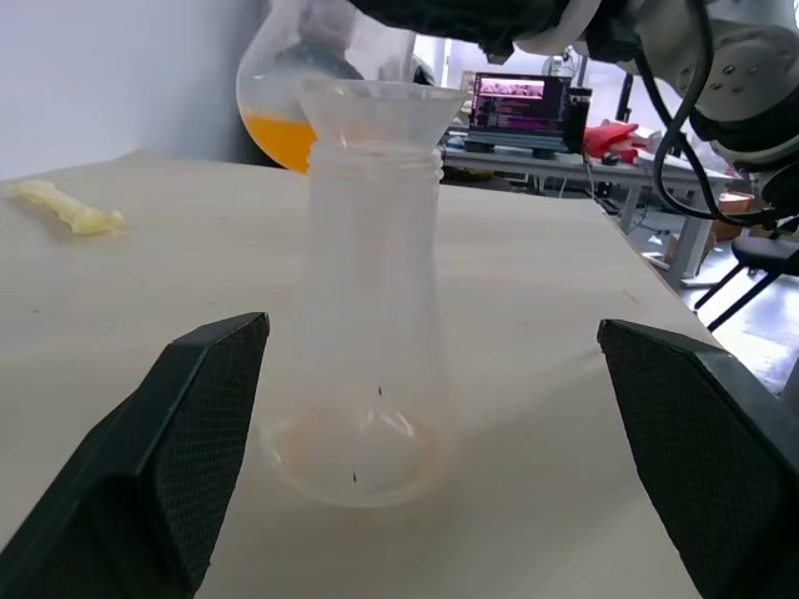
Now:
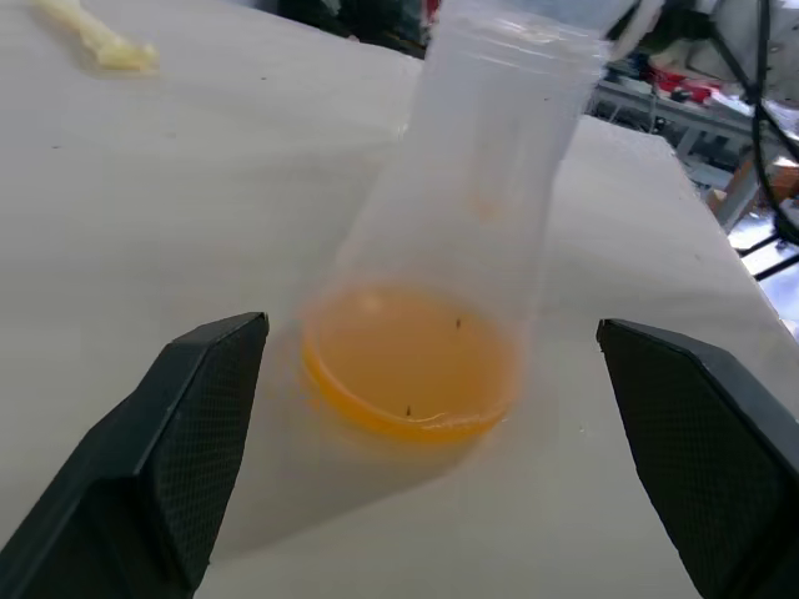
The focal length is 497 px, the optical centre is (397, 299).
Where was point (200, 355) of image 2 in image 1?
on the gripper
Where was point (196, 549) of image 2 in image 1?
on the gripper
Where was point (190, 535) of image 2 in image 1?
on the gripper
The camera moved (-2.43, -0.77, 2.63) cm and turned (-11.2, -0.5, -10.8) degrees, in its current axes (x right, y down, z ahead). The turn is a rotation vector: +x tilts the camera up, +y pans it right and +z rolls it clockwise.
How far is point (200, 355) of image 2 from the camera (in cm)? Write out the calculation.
Match in image 1: it moves with the camera, so can't triangulate
Estimated depth ≈ 7.3 cm
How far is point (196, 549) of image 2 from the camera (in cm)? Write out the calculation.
Match in image 1: it moves with the camera, so can't triangulate
Estimated depth ≈ 6.7 cm
